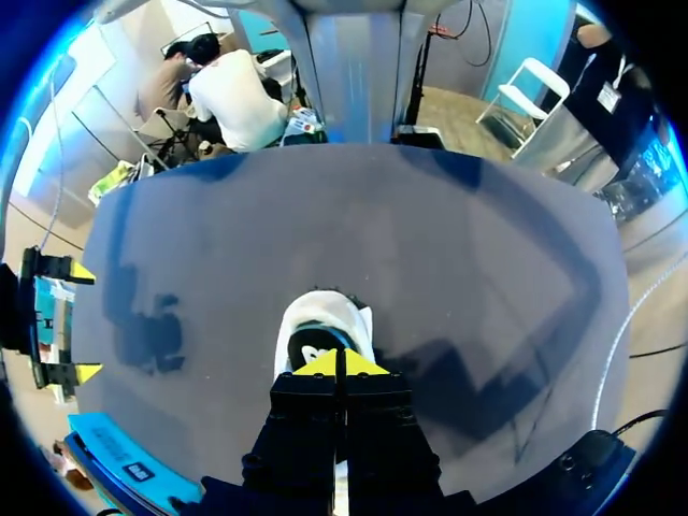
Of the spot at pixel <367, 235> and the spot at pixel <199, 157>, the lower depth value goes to the spot at pixel <367, 235>.
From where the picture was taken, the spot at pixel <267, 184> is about 344 millimeters away.
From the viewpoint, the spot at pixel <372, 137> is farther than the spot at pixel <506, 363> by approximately 424 millimeters.
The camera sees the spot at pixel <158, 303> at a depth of 297 millimeters.
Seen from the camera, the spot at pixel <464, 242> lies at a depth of 287 millimeters.
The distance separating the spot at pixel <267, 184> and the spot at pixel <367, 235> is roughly 187 millimeters.
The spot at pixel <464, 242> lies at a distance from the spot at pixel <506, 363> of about 185 millimeters.
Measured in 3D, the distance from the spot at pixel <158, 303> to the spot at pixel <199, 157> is 1732 millimeters.
